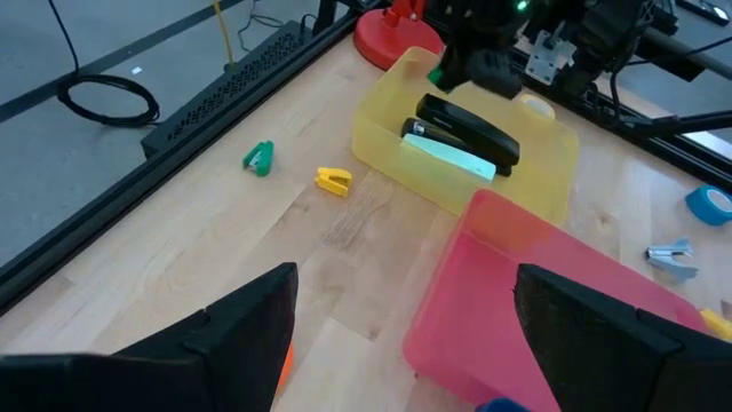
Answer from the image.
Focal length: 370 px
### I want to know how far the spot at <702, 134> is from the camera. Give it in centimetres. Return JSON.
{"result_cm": 69.4}

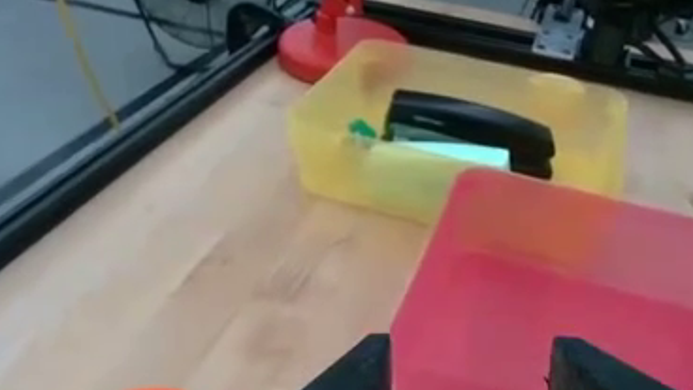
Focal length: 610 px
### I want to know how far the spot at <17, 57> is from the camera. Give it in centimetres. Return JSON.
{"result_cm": 270.6}

